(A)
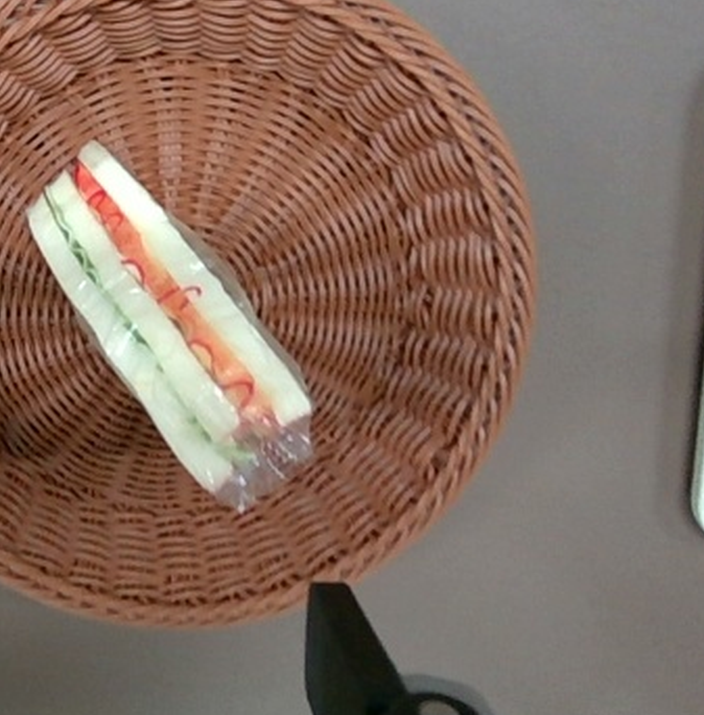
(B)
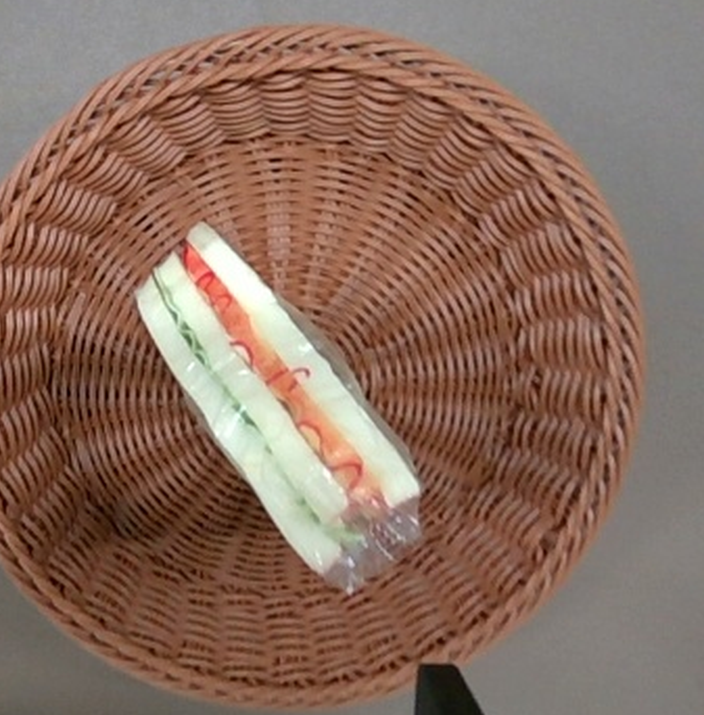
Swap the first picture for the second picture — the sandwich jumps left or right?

Right.

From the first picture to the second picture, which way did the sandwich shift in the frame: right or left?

Right.

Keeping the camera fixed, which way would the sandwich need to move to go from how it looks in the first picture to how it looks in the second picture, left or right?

Right.

